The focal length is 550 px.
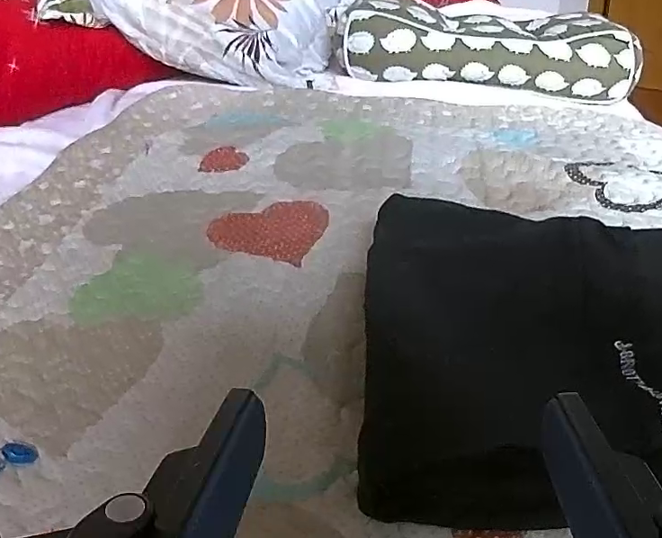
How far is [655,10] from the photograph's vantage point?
2.28m

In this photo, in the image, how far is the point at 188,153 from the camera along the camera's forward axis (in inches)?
20.61

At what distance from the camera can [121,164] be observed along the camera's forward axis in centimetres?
51.3

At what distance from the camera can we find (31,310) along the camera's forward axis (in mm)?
341

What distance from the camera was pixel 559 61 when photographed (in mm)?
636

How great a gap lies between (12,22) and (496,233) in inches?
26.43

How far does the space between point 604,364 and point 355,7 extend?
592mm

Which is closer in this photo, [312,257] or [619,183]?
[312,257]

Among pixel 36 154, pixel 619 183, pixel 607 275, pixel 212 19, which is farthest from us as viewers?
pixel 212 19

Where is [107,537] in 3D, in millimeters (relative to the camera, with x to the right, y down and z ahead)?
(-34, 39, 70)

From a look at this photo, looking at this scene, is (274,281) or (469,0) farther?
(469,0)

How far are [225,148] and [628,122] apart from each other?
1.532 ft

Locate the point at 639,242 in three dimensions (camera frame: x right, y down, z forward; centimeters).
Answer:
(18.0, -1.6, 29.0)

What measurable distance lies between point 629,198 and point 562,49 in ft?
1.00

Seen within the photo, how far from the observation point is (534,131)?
1.853 feet

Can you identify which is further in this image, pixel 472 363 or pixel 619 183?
pixel 619 183

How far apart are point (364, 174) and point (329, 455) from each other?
286 mm

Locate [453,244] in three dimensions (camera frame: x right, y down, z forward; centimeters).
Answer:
(6.9, -1.4, 30.5)

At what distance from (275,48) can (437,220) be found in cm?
46.6

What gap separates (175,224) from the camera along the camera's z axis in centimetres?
42.4

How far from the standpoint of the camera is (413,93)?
664 mm

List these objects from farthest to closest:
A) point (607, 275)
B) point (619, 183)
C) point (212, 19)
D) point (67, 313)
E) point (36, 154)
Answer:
point (212, 19), point (36, 154), point (619, 183), point (67, 313), point (607, 275)

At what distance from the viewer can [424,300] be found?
0.27m
